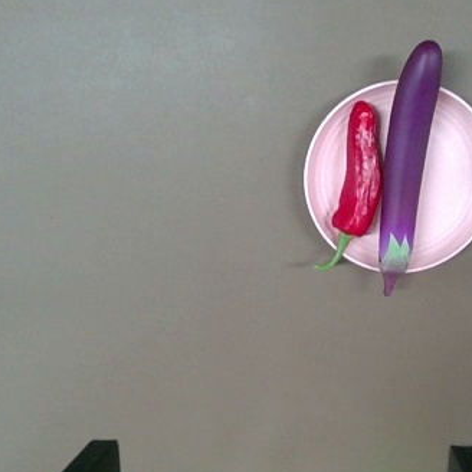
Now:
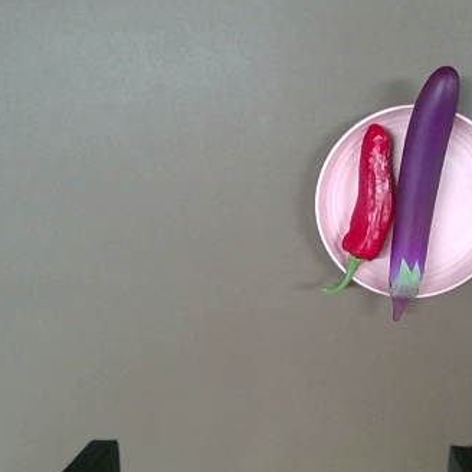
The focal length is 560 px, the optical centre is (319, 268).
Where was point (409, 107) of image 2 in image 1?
[394, 82]
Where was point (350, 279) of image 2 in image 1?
[340, 256]
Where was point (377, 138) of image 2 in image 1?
[363, 115]
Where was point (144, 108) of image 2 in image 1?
[133, 92]
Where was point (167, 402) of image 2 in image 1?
[166, 382]
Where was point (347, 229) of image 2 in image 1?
[336, 206]
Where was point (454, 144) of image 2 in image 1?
[439, 118]
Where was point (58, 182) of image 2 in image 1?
[51, 167]
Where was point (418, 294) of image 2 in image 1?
[407, 269]
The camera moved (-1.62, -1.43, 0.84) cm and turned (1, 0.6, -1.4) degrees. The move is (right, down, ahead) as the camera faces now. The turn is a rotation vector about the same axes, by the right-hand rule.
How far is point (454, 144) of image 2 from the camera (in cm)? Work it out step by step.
Same point in image 1: (439, 118)
Lens distortion: small
With the camera's turn undone = (439, 118) rotated by (-1, -0.6, 1.4) degrees = (436, 132)
Parallax in x = 436 − 454 = -18 px
Pixels from centre = 436 − 319 = 117 px
Depth = (focal length × move right − pixels from centre × move ahead) / parallax = (560 × (-1.62) − 117 × 0.84) / (-18) = (-907.2 − 98.28) / (-18) = -1005.48 / (-18) = 55.9 cm
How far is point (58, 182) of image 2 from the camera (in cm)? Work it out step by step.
Same point in image 1: (51, 167)
Lens distortion: small
With the camera's turn undone = (51, 167) rotated by (-1, -0.6, 1.4) degrees = (47, 170)
Parallax in y = 170 − 182 = -12 px
Pixels from centre = 170 − 268 = -98 px
Depth = (focal length × move down − pixels from centre × move ahead) / parallax = (560 × (-1.43) − (-98) × 0.84) / (-12) = (-800.8 − (-82.32)) / (-12) = -718.48 / (-12) = 59.9 cm
